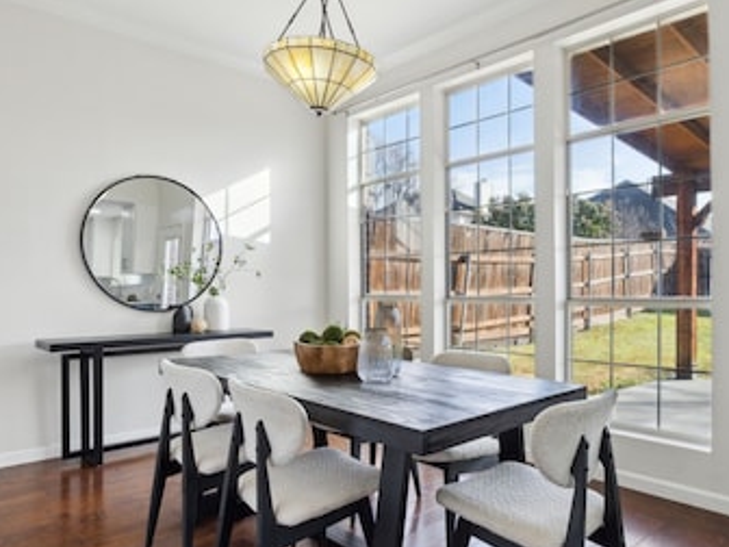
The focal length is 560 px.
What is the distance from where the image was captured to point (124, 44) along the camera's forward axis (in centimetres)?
424

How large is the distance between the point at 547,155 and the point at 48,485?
11.8 feet

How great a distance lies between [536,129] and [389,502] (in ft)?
8.93

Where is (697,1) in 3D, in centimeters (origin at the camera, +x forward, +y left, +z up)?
(296, -183, 149)

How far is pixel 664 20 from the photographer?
3.12 metres

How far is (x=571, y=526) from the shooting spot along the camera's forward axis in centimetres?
149

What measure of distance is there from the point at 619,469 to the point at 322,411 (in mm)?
2112

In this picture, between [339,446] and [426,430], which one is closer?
[426,430]

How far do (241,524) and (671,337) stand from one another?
2.50 meters

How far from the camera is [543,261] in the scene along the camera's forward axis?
3552 millimetres

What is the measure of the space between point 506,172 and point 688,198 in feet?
4.31

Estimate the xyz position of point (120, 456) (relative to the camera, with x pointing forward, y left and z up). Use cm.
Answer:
(389, 162, -124)

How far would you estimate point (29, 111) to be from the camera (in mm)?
3880

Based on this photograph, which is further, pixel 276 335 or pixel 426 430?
pixel 276 335

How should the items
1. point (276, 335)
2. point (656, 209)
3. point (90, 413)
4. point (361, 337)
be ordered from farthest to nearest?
point (276, 335), point (90, 413), point (656, 209), point (361, 337)

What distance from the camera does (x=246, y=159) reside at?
4823 millimetres

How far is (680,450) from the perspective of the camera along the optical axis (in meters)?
2.84

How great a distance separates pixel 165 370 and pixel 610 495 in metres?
1.82

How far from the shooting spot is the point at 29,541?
264 cm

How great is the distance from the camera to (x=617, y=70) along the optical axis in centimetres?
332

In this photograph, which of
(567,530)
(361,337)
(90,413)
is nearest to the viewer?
(567,530)

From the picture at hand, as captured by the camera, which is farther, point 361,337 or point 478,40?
point 478,40

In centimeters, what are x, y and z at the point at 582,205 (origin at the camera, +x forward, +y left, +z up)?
(348, -141, 43)
